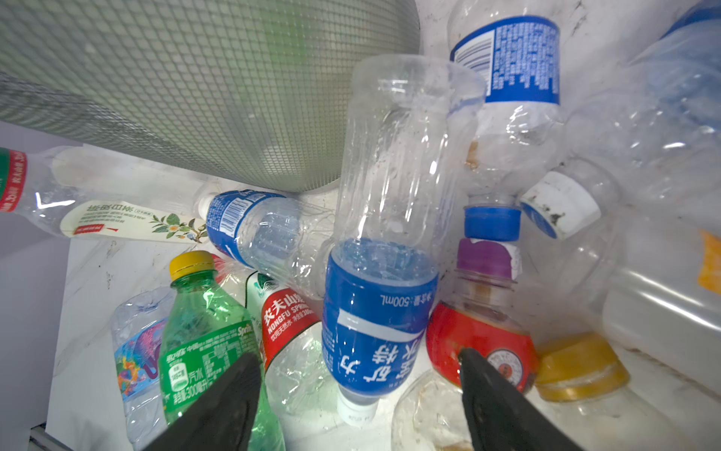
### Which has more distance from the camera: pixel [98, 226] or pixel [434, 95]?
1) pixel [98, 226] 2) pixel [434, 95]
1

### How far do you reckon pixel [516, 85] is from pixel [651, 421]?
1) 177 millimetres 2) 84 millimetres
1

### What is the distance between the camera and pixel [134, 194]?
1) 224 millimetres 2) 121 millimetres 3) 413 millimetres 4) 761 millimetres
1

### Pixel [516, 85] is how far from the camera?
1) 134 millimetres 2) 225 millimetres 3) 79 millimetres 4) 47 millimetres
1

### Tell me how far into the scene pixel [651, 421] sits, measured from the camera.
1) 131 millimetres 2) 265 millimetres
1

